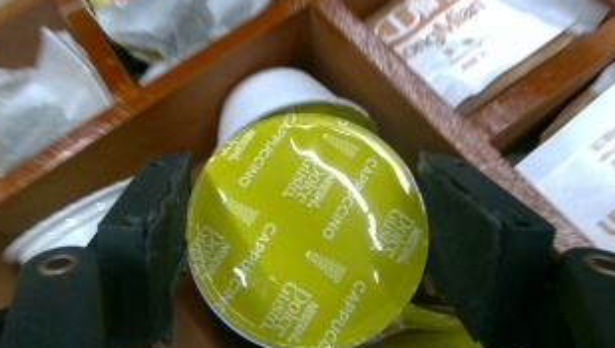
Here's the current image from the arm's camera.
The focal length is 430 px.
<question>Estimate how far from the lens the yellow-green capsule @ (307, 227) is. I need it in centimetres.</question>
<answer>about 8.7 cm</answer>
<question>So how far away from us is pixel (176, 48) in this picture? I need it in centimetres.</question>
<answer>about 13.0 cm</answer>
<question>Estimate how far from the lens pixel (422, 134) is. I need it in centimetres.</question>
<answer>about 11.9 cm</answer>
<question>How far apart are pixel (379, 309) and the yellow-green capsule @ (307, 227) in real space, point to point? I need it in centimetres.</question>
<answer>about 2.4 cm</answer>
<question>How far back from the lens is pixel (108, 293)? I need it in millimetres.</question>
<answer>about 67 mm</answer>
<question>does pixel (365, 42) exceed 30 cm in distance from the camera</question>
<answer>no</answer>
